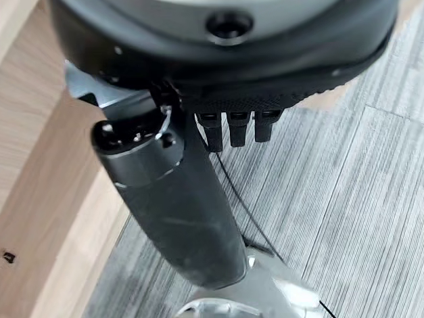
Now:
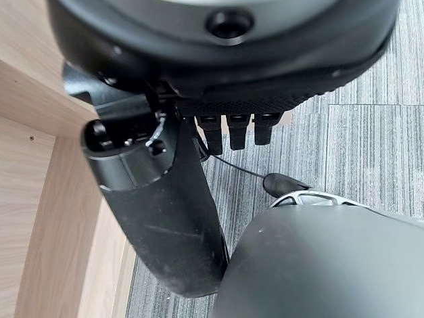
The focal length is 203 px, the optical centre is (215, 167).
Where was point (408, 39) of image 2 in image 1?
out of view
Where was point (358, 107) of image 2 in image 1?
[391, 115]
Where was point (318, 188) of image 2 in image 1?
[331, 179]
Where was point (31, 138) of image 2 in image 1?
hidden
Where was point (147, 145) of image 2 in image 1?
moved
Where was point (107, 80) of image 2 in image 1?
on the gripper
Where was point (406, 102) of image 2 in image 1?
out of view
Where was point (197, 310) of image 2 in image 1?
hidden
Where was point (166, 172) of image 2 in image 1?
on the gripper
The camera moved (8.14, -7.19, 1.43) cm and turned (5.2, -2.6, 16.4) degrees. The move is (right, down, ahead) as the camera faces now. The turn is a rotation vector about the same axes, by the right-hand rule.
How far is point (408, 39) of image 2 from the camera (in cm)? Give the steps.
Match in image 1: out of view, so can't triangulate
Estimated depth ≈ 57.9 cm
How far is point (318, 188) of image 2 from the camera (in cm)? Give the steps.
Match in image 1: (331, 179)
Lens distortion: small
With the camera's turn undone = (331, 179) rotated by (-5.2, 2.6, -16.4) degrees = (345, 162)
Disparity in x = 345 - 318 = 27 px
Pixels from centre = 345 - 215 = 130 px
Depth = (focal length * move right - pixels from centre * move ahead) / disparity = (203 * 8.14 - 130 * 1.43) / 27 = (1652.42 - 185.9) / 27 = 1466.52 / 27 = 54.3 cm
